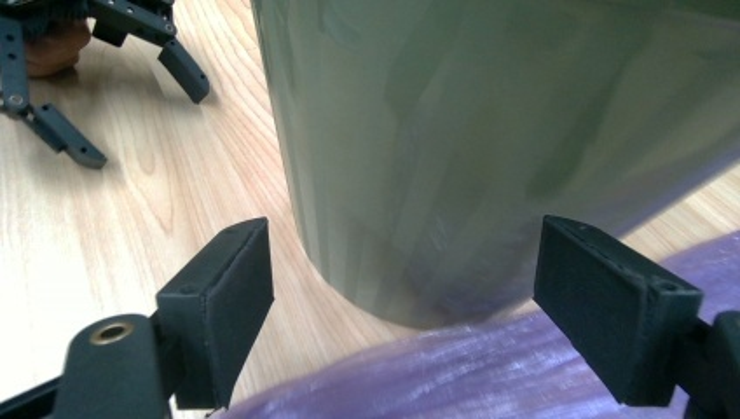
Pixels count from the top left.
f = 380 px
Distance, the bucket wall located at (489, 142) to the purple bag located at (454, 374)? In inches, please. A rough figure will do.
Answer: I'd say 5 inches.
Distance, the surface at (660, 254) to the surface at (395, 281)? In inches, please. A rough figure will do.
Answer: I'd say 8 inches.
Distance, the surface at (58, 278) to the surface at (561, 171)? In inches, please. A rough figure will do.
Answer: I'd say 9 inches.
